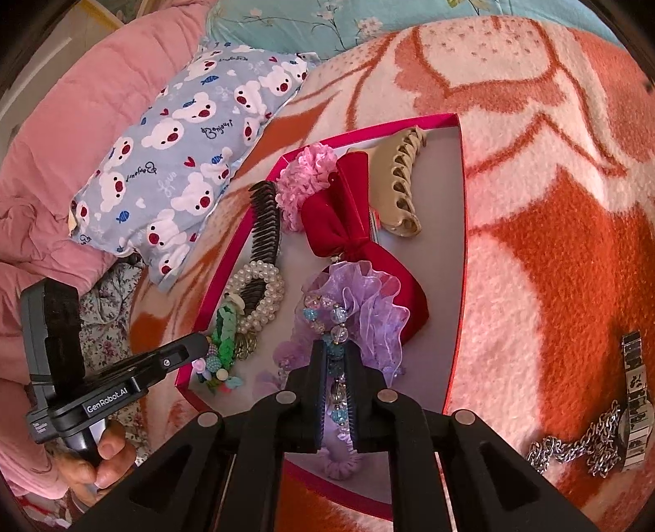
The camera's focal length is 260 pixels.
[INFO] the surface at (244, 330) range from camera: 0.19 m
[INFO] nearest pick (the surface at (544, 295), the surface at (229, 195)): the surface at (544, 295)
[INFO] the surface at (200, 214) observed depth: 0.38 m
[INFO] lens-to-surface at (178, 276) distance: 0.36 m
[INFO] nearest to cam (the surface at (200, 168)|the surface at (524, 239)): the surface at (524, 239)
